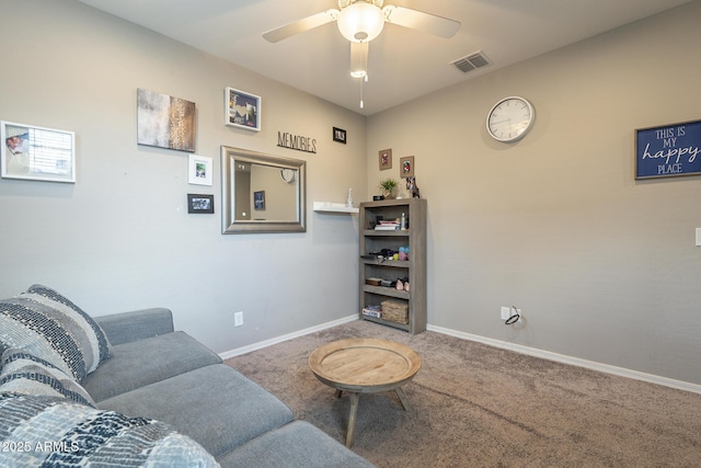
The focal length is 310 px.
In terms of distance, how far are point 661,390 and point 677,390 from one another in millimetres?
107

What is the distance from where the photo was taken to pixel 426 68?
2.83m

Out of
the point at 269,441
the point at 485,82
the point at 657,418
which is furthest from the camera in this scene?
the point at 485,82

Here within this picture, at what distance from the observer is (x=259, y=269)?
2912mm

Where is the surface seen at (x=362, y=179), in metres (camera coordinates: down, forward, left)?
(-0.69, 3.94, -0.15)

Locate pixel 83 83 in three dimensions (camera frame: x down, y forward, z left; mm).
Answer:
(-974, 2014, 1732)

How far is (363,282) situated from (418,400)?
1.86 metres

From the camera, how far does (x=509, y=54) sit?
2.62 metres

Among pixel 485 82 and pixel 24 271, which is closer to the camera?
pixel 24 271

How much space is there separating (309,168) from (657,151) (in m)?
2.85

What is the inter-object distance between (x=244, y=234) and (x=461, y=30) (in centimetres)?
239

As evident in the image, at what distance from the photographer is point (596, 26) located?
228 cm

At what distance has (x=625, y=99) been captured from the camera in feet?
7.51

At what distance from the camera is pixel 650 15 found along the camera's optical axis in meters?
2.17

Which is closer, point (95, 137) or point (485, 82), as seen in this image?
point (95, 137)

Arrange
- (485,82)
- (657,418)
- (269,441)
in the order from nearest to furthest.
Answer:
1. (269,441)
2. (657,418)
3. (485,82)

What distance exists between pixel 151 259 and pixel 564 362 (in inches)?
132

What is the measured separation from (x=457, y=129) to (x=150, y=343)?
10.3 ft

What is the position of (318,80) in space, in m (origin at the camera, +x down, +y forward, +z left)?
(-1.50, 3.03, 0.32)

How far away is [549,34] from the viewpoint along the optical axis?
236 centimetres

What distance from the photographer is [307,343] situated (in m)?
2.99

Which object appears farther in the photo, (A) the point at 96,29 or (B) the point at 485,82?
(B) the point at 485,82

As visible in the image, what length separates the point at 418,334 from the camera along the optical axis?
10.7 feet
